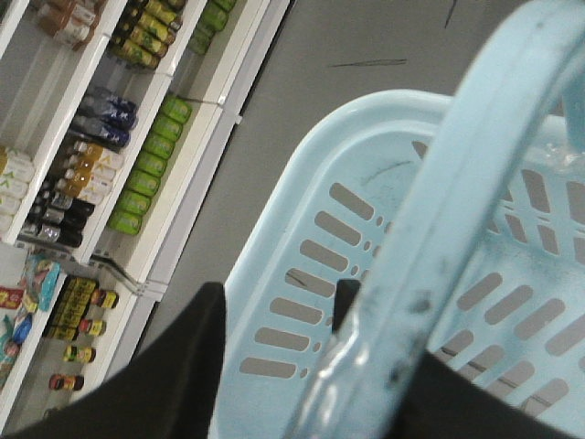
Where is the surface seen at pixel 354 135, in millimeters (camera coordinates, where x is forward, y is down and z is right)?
(214, -31, 34)

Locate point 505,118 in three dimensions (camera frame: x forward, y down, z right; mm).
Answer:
(86, -15, 42)

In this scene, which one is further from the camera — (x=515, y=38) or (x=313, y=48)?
(x=313, y=48)

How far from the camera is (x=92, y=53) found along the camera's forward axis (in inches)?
69.27

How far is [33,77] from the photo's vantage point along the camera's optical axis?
1.885 metres

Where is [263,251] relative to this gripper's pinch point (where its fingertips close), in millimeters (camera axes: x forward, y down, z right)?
(102, -5, -10)

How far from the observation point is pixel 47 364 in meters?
2.147

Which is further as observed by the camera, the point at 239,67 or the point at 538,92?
the point at 239,67

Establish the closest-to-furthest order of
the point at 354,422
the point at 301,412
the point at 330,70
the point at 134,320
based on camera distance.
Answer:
the point at 354,422 → the point at 301,412 → the point at 330,70 → the point at 134,320

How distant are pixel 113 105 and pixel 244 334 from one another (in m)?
1.829

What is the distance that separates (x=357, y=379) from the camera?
0.074 metres

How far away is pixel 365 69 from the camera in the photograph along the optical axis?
5.627ft

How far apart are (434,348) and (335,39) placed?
69.67 inches

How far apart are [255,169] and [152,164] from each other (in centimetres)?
51.0

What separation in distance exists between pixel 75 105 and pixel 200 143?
53.0 centimetres

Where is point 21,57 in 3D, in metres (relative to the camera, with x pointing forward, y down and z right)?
(1.840, -0.579, -1.054)

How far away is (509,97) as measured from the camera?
87mm

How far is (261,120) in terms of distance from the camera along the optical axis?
6.731 ft

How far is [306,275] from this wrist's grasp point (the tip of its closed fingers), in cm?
12.7

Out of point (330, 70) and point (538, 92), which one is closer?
point (538, 92)

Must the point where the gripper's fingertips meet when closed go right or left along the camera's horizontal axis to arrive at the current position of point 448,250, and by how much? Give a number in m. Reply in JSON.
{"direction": "right", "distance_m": 0.030}

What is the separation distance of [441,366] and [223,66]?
2.173 meters

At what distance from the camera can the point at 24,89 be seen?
1874 mm

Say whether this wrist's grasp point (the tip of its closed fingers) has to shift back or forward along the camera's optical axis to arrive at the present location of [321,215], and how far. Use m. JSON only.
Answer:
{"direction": "forward", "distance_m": 0.115}

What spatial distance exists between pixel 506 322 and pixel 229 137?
1960 millimetres

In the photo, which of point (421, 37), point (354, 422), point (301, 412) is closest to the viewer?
point (354, 422)

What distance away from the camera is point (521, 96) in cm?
8.6
